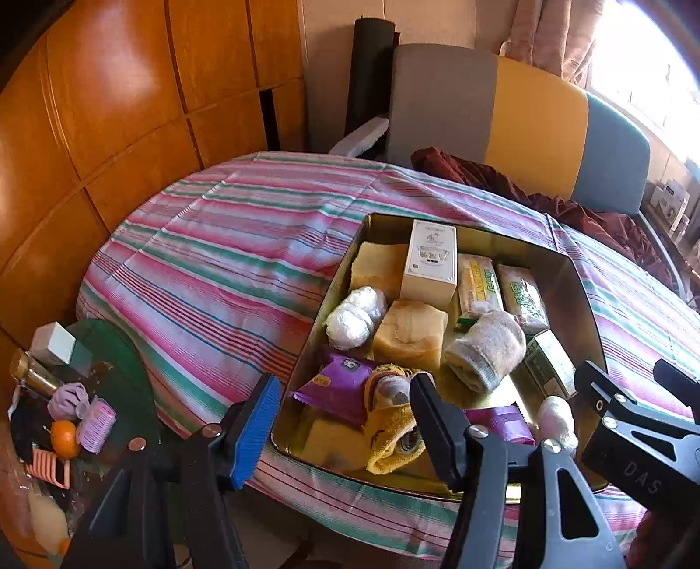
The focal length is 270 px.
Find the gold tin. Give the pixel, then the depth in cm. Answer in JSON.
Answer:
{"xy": [565, 300], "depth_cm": 24.5}

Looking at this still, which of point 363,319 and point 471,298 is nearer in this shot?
point 363,319

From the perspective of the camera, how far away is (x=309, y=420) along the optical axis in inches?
8.18

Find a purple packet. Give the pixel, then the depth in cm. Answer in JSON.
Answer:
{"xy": [339, 388], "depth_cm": 18.9}

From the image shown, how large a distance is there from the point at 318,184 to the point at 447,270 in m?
0.33

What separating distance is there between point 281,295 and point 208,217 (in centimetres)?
25.9

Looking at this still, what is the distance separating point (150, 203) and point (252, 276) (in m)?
0.46

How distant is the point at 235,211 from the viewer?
424 mm

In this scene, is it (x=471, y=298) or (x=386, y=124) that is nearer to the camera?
(x=471, y=298)

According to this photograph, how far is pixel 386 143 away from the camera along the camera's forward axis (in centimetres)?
88.3

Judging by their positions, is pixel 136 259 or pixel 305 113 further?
pixel 305 113

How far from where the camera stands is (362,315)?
22.8 cm

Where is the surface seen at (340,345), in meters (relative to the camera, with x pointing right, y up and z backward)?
(-0.003, -0.033, -0.220)

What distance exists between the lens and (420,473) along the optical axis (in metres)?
0.17

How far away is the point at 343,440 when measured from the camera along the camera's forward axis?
0.20m

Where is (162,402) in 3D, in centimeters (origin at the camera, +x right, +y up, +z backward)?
(-19.3, -10.2, -22.6)

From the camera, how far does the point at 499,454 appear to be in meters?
0.06

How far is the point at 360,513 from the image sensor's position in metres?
0.16

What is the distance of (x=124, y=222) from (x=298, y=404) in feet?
2.07
